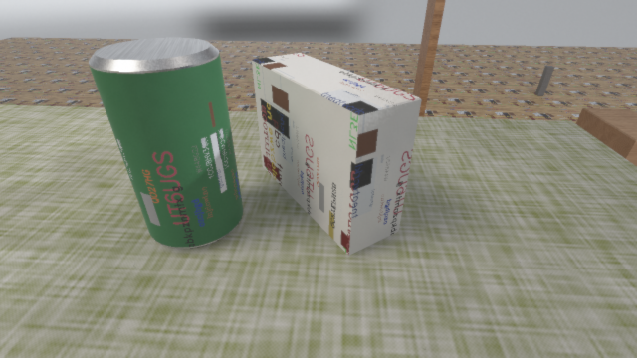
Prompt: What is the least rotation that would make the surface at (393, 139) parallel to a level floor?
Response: approx. 90 degrees

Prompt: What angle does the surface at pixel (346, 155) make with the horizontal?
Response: approx. 90 degrees

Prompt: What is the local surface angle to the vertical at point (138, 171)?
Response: approx. 0 degrees

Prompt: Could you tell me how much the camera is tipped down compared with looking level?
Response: approx. 33 degrees

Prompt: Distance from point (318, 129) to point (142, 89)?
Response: approx. 9.6 centimetres

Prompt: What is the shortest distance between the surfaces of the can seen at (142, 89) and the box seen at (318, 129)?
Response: approx. 3.9 centimetres

